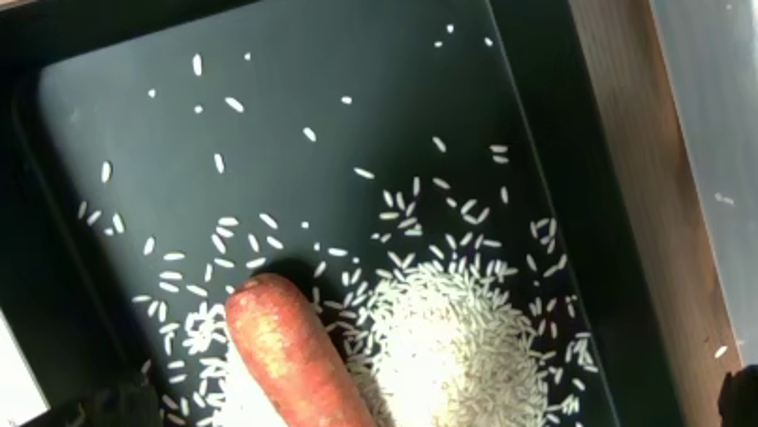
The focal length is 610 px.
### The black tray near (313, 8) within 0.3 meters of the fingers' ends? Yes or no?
yes

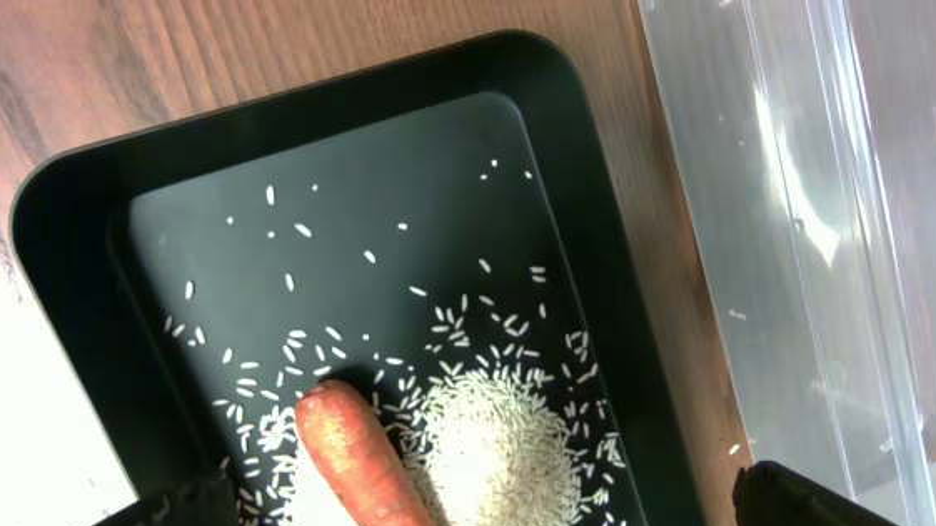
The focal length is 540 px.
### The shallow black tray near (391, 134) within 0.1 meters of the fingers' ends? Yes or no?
no

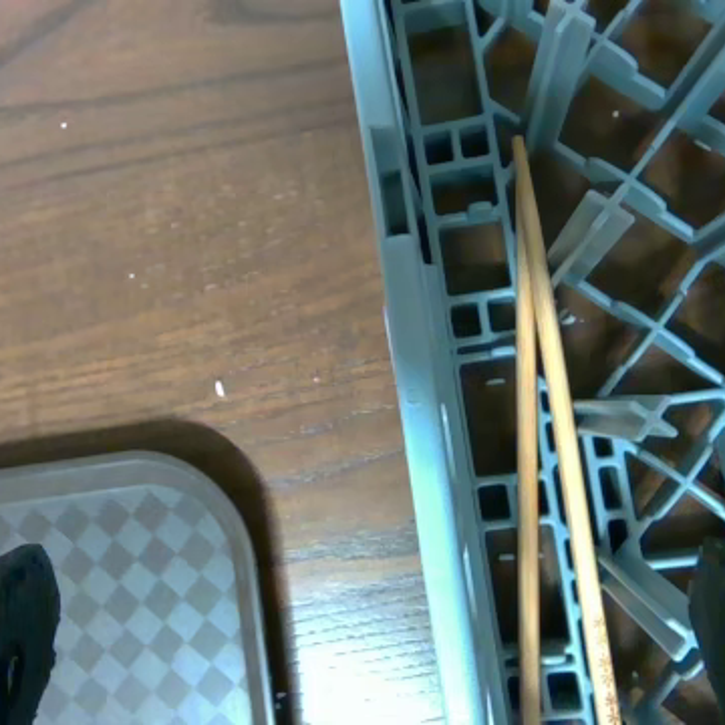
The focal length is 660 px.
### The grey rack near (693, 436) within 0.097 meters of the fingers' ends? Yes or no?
no

